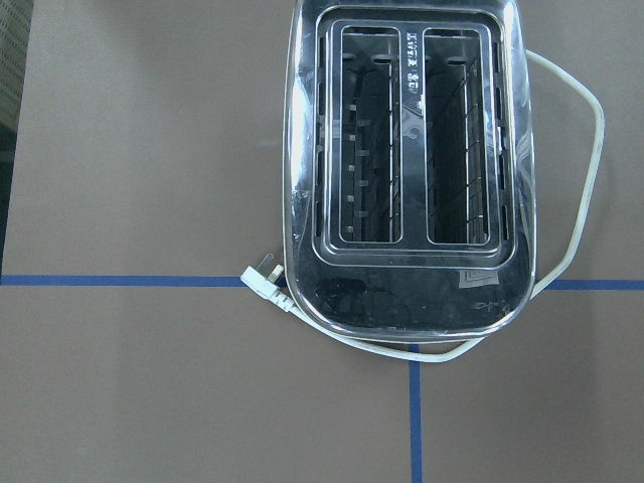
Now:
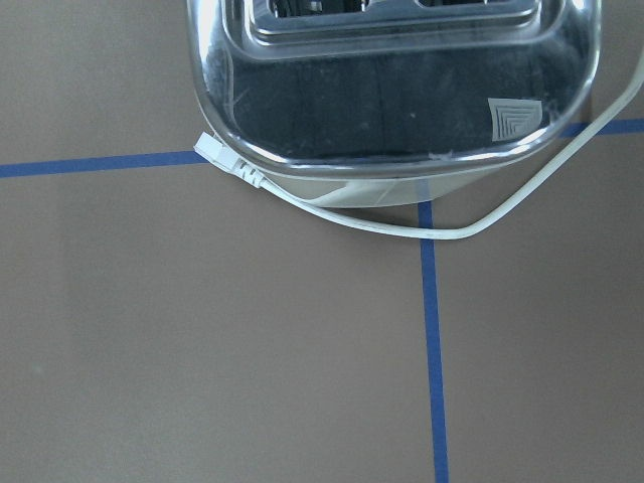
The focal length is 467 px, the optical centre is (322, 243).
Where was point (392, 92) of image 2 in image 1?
[412, 292]
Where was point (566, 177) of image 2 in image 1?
[518, 319]
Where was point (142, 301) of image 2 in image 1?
[181, 397]
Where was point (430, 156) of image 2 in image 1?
[433, 332]
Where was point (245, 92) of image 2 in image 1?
[321, 284]
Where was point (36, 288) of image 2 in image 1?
[92, 380]
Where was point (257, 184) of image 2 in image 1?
[287, 309]
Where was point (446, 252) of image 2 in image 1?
[428, 371]
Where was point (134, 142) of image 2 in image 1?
[189, 266]
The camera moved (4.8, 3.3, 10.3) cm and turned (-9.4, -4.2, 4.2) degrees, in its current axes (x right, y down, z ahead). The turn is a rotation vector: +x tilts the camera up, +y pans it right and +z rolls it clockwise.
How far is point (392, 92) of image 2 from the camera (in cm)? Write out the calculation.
Same point in image 1: (412, 292)
Lens distortion: small
With the camera's turn undone = (412, 292) rotated by (9.4, 4.2, -4.2) degrees = (448, 207)
Disparity in y = 207 − 92 = 115 px
Pixels from centre = 207 − 243 = -36 px
Depth = (focal length × move down − pixels from centre × move ahead) ÷ disparity = (467 × 3.3 − (-36) × 10.3) ÷ 115 = (1541.1 − (-370.8)) ÷ 115 = 1911.9 ÷ 115 = 16.6 cm
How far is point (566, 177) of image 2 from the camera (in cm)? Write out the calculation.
Same point in image 1: (518, 319)
Lens distortion: small
With the camera's turn undone = (518, 319) rotated by (9.4, 4.2, -4.2) degrees = (560, 227)
Disparity in y = 227 − 177 = 50 px
Pixels from centre = 227 − 243 = -16 px
Depth = (focal length × move down − pixels from centre × move ahead) ÷ disparity = (467 × 3.3 − (-16) × 10.3) ÷ 50 = (1541.1 − (-164.8)) ÷ 50 = 1705.9 ÷ 50 = 34.1 cm
